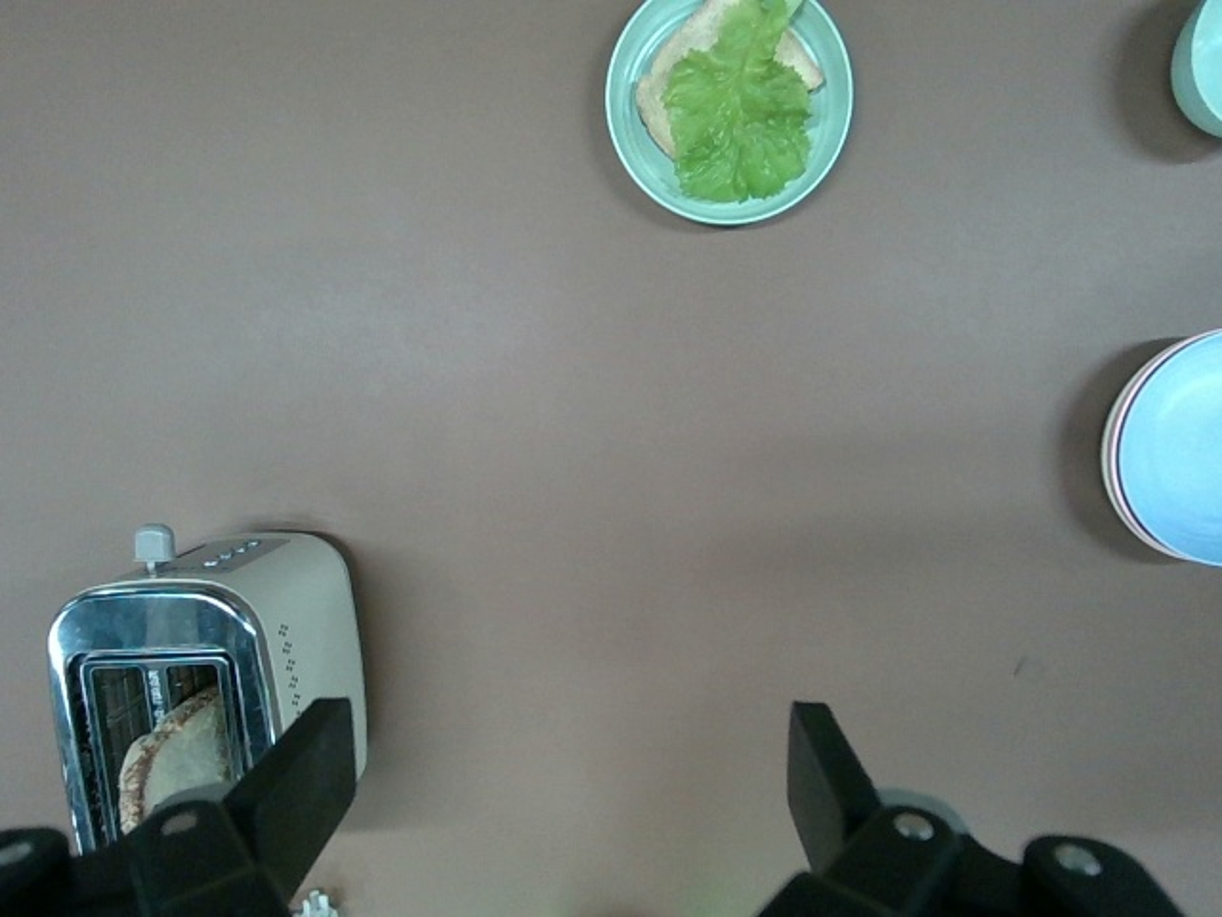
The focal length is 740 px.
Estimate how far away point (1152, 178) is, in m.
0.618
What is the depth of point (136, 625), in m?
0.496
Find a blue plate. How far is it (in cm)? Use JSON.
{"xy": [1173, 447], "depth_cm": 62.7}
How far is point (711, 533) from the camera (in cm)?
66.1
